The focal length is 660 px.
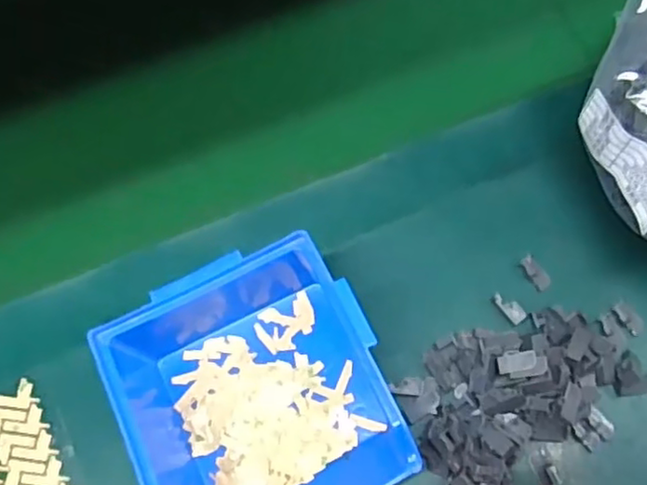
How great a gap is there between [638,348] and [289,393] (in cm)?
20.3

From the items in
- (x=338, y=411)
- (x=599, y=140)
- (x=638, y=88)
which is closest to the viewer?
(x=638, y=88)

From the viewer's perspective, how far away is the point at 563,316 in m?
0.368

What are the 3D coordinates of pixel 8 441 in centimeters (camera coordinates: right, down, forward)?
(-17.7, 11.5, 40.4)

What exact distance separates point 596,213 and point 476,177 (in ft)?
0.251

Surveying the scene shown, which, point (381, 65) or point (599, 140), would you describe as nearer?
point (599, 140)

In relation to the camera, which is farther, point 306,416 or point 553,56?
point 553,56

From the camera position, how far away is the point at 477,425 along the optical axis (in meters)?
0.346

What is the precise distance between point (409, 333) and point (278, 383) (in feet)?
0.263

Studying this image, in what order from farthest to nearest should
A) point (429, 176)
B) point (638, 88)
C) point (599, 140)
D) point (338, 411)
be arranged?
point (429, 176) → point (338, 411) → point (599, 140) → point (638, 88)

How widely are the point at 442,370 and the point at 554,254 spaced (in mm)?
97

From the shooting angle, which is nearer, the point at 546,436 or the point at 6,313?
the point at 546,436

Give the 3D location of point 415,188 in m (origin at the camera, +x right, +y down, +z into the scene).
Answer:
(0.059, -0.034, 0.413)

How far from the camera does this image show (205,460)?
0.380 metres

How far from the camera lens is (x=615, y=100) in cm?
30.7

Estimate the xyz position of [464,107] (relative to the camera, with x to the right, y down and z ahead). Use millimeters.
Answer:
(92, -87, 425)

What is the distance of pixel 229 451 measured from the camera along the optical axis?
14.67 inches

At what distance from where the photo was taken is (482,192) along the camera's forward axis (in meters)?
0.399

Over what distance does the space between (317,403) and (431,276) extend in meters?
0.100

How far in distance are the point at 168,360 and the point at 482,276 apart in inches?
7.51

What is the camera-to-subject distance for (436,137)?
42.5cm

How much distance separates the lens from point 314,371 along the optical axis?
1.257 ft

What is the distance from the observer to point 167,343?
399 millimetres
